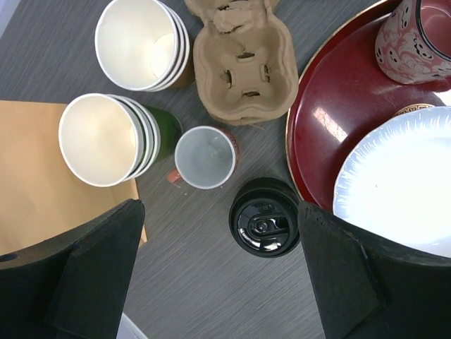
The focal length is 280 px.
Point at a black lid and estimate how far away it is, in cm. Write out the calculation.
Pixel: (263, 211)
Endpoints: (264, 178), (264, 256)
Size in the image = 256 - 178 = 78 px
Physical size: about 9.5 cm
Depth = focal length * physical size / size in the image = 280 * 9.5 / 78 = 34.1 cm
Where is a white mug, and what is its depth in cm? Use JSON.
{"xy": [207, 151], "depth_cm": 36.8}
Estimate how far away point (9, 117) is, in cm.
24.0
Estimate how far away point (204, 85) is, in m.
0.287
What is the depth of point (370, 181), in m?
0.324
